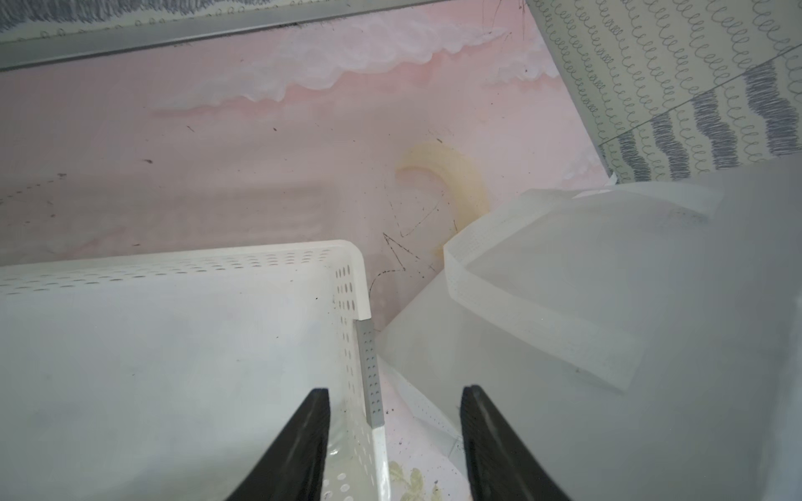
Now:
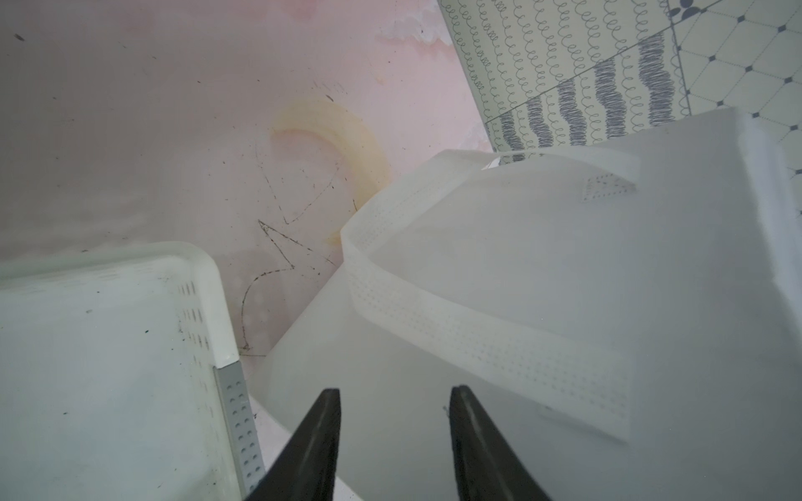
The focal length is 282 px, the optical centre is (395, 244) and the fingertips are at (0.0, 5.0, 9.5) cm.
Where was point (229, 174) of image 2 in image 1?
[367, 200]
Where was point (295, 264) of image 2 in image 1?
[406, 267]
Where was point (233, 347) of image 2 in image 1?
[368, 309]
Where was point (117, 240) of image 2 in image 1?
[300, 239]
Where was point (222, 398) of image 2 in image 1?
[360, 340]
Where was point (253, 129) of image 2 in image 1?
[384, 168]
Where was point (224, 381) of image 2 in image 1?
[362, 329]
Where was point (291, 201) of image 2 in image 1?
[406, 220]
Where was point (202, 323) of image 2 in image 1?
[352, 292]
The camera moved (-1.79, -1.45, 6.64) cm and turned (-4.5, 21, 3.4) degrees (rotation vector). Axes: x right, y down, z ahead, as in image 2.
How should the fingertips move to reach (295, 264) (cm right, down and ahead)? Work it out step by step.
Same point in image 1: (406, 267)
Lens distortion: small
Corrected for the turn = (406, 267) rotated by (4.5, -21, -3.4) degrees = (300, 248)
Disparity in y = 248 − 264 = -16 px
Pixels from centre = 248 − 244 = 4 px
Depth = (focal length × move down − pixels from centre × move ahead) ÷ disparity = (282 × (-1.45) − 4 × 6.64) ÷ (-16) = (-408.9 − 26.56) ÷ (-16) = -435.46 ÷ (-16) = 27.2 cm
Right of the camera = (x − centre x) × depth ÷ focal length = (295 − 395) × 27.2 ÷ 282 = -9.6 cm
Down from the camera = (y − centre y) × depth ÷ focal length = (264 − 244) × 27.2 ÷ 282 = 1.9 cm
Offset = (right, down, depth) − fingertips = (-9.6, 1.9, 27.2) − (0.0, 5.0, 9.5) = (-9.6, -3.1, 17.7) cm
Between the fingers? no
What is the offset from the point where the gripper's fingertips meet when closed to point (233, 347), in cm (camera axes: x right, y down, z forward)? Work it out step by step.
Same point in image 1: (368, 309)
Lens distortion: small
Corrected for the turn = (368, 309) rotated by (4.5, -21, -3.4) degrees = (260, 296)
Disparity in y = 296 − 347 = -51 px
Pixels from centre = 296 − 244 = 52 px
Depth = (focal length × move down − pixels from centre × move ahead) ÷ disparity = (282 × (-1.45) − 52 × 6.64) ÷ (-51) = (-408.9 − 345.28) ÷ (-51) = -754.18 ÷ (-51) = 14.8 cm
Right of the camera ≈ -8.5 cm
Down from the camera ≈ 5.1 cm
Offset = (right, down, depth) − fingertips = (-8.5, 5.1, 14.8) − (0.0, 5.0, 9.5) = (-8.5, 0.1, 5.3) cm
Between the fingers? no
